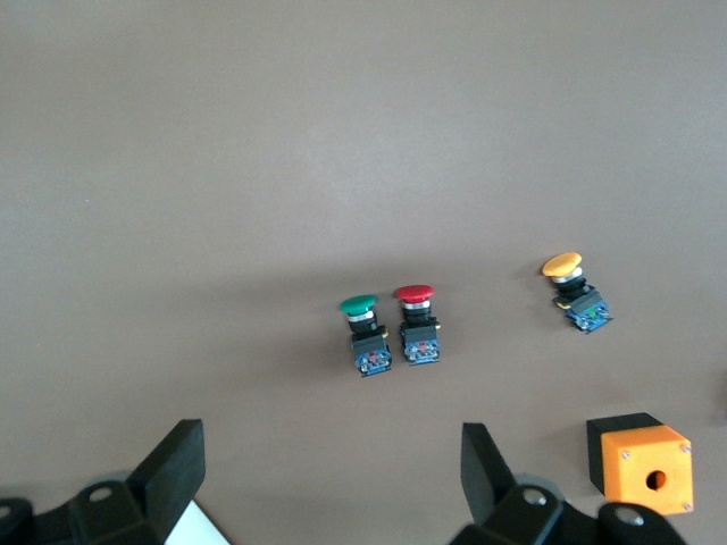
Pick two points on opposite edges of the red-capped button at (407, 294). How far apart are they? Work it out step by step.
Real span ≈ 3.8 cm
Edges: (394, 294), (432, 294)
Span in pixels = 432 - 394 = 38 px
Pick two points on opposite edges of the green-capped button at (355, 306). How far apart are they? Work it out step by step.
Real span ≈ 3.7 cm
Edges: (341, 310), (376, 301)
Span in pixels = √((376 - 341)² + (310 - 301)²) = 36 px
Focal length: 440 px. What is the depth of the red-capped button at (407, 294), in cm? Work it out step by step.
Depth = focal length · real span / span in pixels = 440 · 3.8 / 38 = 44.0 cm
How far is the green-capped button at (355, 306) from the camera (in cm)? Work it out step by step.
Depth = focal length · real span / span in pixels = 440 · 3.7 / 36 = 45.2 cm
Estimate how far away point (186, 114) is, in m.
0.439
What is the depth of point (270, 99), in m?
0.439
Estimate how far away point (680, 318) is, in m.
0.479
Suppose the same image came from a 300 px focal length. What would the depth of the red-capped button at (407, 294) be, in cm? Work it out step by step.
Depth = focal length · real span / span in pixels = 300 · 3.8 / 38 = 30.0 cm
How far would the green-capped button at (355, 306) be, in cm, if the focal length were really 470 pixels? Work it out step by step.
Depth = focal length · real span / span in pixels = 470 · 3.7 / 36 = 48.3 cm
